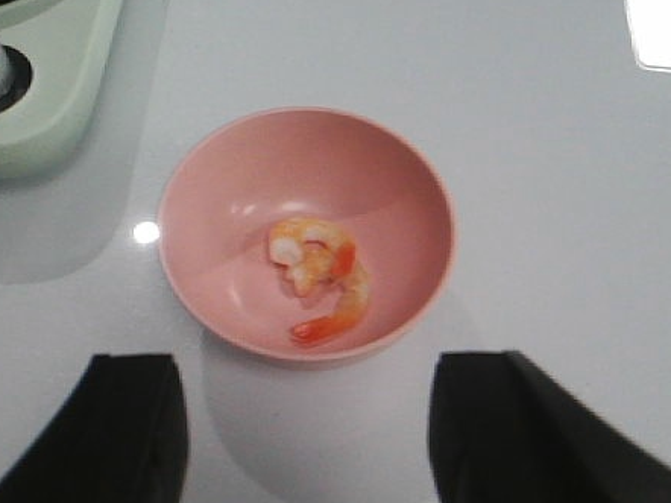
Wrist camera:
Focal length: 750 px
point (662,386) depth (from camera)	36.8 centimetres
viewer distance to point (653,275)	39.9 centimetres
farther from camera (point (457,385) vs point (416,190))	Point (416,190)
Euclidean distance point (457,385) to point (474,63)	39.6 centimetres
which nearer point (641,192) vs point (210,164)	Point (210,164)
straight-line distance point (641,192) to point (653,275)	5.3 centimetres
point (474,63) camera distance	47.2 centimetres
